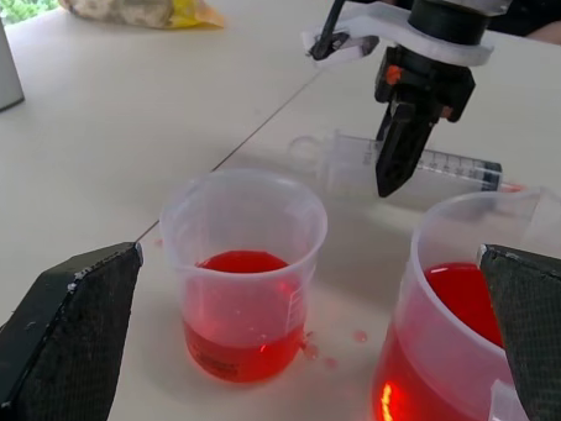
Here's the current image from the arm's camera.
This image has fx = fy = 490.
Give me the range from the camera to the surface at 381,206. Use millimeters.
357 mm.
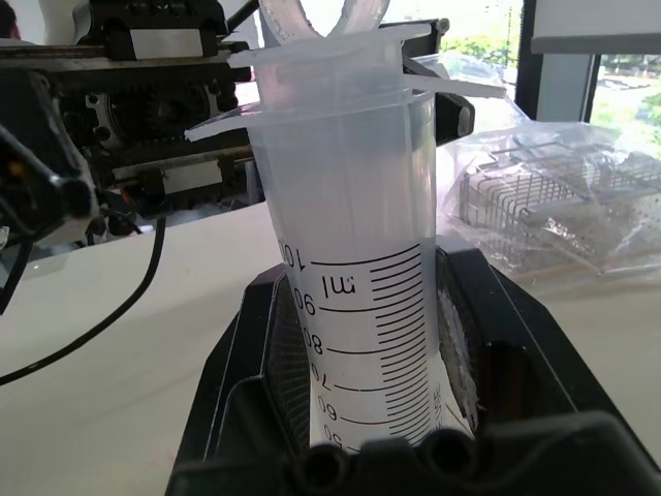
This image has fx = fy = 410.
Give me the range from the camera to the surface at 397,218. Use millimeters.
76 mm.
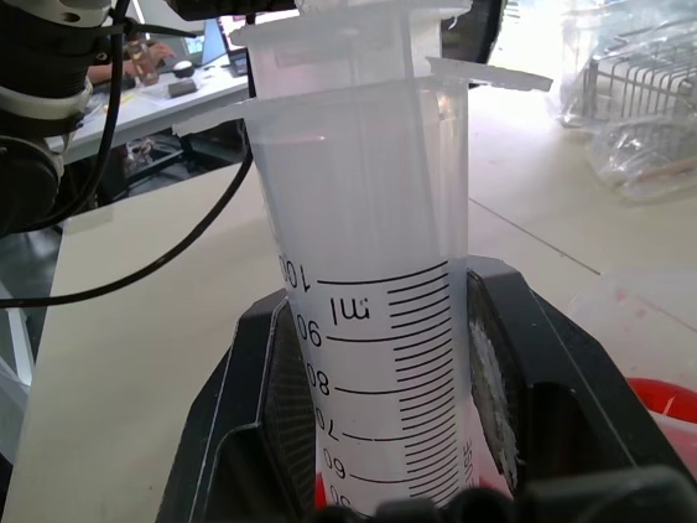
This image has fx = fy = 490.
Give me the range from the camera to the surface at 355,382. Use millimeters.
84 mm.
